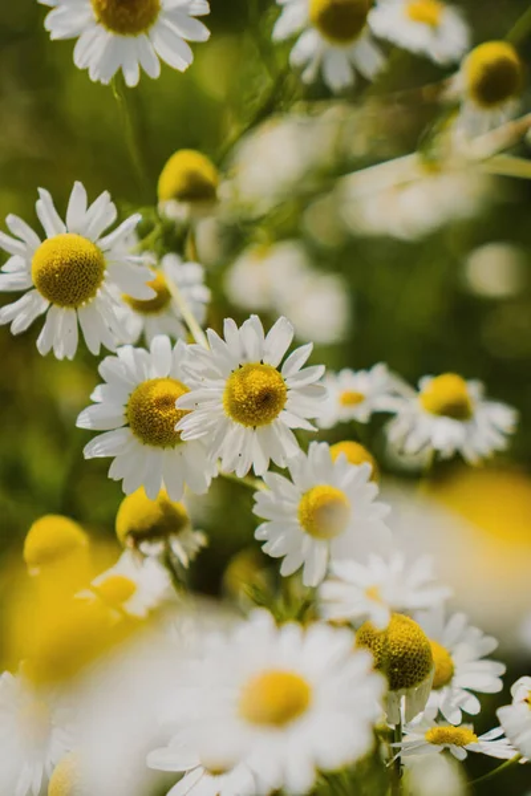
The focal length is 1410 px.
Out of the daisy flower @ 145,422 and the white daisy @ 283,699, which one is the farther away? daisy flower
Can you estimate how wide the white daisy @ 283,699 actually is? [cm] Number only. 2.1
What is the length of the daisy flower @ 145,422 at its widest or tallest, whichever is longer? [cm] Number only. 2.1
